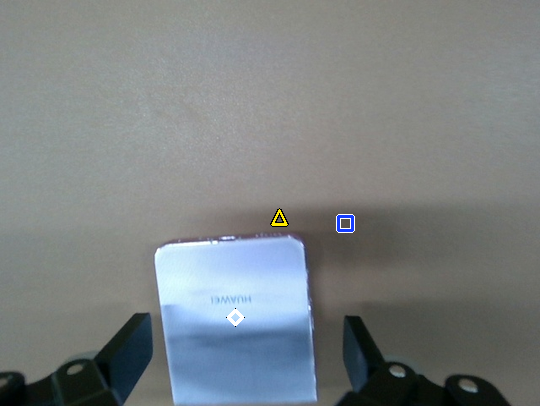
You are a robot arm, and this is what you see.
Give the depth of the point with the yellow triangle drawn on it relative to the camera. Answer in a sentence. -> I'd estimate 6.6 inches.
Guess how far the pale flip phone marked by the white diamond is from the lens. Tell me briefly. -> Roughly 6.1 inches.
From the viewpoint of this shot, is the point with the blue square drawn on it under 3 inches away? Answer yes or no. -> no
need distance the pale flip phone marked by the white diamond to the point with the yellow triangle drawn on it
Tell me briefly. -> Around 2.1 inches.
